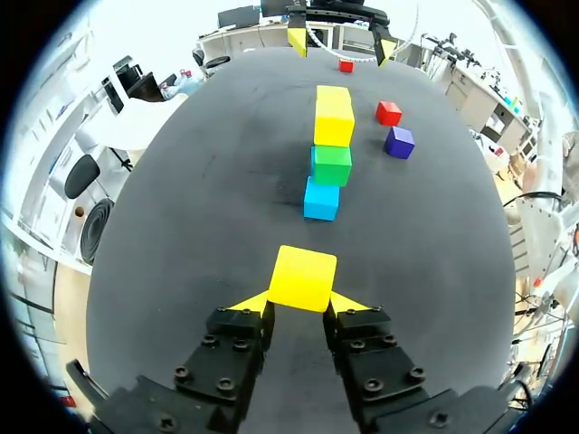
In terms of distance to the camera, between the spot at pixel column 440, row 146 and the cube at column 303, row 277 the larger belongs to the spot at pixel column 440, row 146.
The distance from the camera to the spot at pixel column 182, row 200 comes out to 209 mm.
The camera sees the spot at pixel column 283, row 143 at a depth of 241 mm.
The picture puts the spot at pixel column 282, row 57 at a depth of 424 mm.
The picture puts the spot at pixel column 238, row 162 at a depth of 229 mm.
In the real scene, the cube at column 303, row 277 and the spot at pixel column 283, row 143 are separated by 200 mm, point to point.
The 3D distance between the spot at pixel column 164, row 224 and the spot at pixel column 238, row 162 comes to 125 mm.
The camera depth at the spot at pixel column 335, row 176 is 157 mm.
